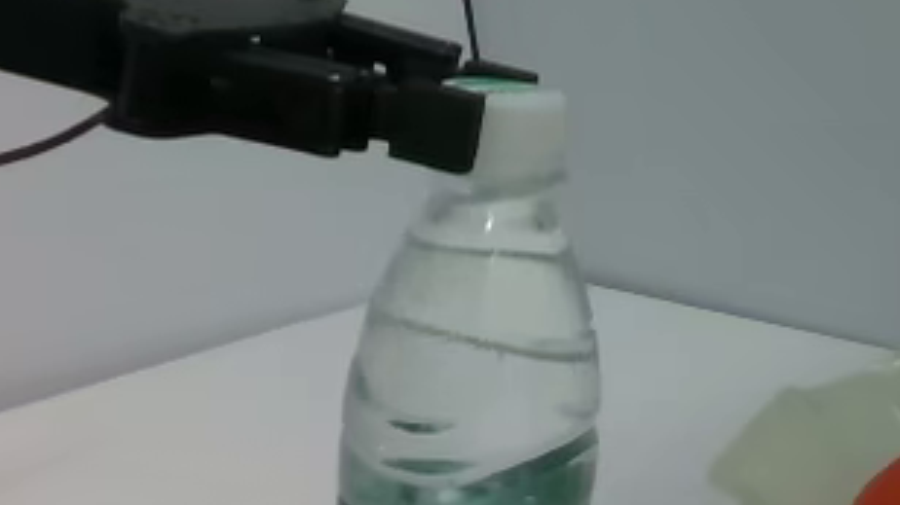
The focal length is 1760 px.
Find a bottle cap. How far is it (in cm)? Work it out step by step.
Pixel: (524, 118)
Opposite edges: (506, 80), (506, 182)
Size in pixels = 182 - 80 = 102 px
True size ≈ 2.3 cm
Depth = focal length * true size / size in pixels = 1760 * 2.3 / 102 = 39.7 cm
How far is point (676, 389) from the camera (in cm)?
75.0
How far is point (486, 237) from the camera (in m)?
0.396
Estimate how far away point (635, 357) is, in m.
0.802
